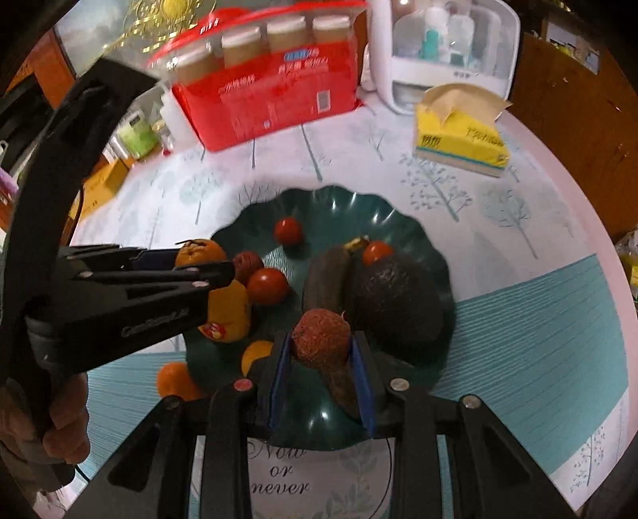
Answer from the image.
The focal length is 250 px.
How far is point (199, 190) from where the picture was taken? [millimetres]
Looks like 318 mm.
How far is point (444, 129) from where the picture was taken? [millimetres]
Looks like 243 mm.
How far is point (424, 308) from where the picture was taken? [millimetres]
Looks like 154 mm.
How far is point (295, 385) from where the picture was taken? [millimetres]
Looks like 183 mm.
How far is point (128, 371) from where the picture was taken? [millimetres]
Looks like 205 mm.
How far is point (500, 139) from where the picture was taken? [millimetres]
Looks like 230 mm.
